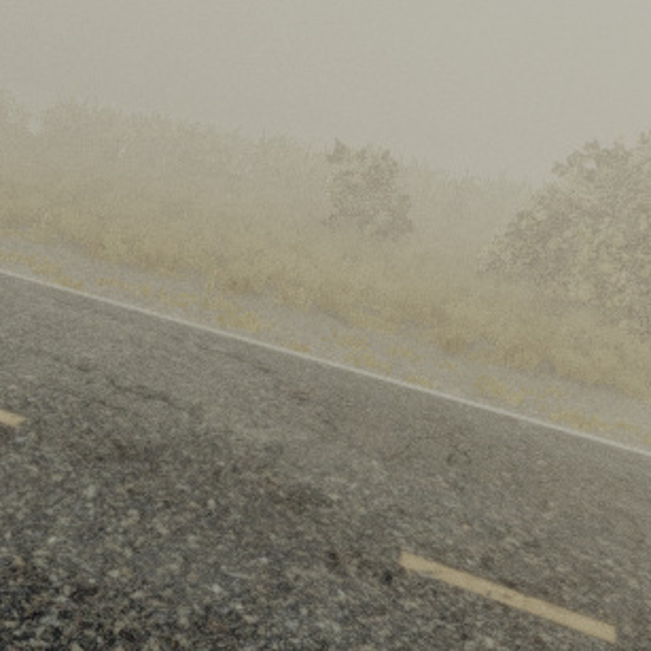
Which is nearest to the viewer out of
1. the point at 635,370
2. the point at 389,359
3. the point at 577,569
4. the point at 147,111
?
the point at 577,569

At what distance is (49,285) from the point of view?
32.1 ft

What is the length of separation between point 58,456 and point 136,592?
67.2 inches

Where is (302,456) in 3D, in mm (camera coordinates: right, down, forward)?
(-227, 1214, 6203)

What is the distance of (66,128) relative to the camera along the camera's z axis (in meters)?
23.0

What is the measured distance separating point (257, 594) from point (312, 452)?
201 cm

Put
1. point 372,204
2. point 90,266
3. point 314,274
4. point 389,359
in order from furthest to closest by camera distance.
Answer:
1. point 372,204
2. point 314,274
3. point 90,266
4. point 389,359

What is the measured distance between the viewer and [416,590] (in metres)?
4.75

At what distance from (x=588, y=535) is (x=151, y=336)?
5408 mm

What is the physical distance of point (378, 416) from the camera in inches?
291

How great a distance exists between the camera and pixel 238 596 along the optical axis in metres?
4.37

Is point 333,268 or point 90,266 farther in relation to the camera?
point 333,268

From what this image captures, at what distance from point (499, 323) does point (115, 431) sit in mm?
7113

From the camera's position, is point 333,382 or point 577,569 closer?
point 577,569

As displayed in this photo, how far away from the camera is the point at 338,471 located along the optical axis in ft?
19.9

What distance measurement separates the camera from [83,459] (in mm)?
5511

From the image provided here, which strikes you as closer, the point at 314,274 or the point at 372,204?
the point at 314,274

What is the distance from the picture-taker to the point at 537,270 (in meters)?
14.3

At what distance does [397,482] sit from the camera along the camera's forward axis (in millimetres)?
6088
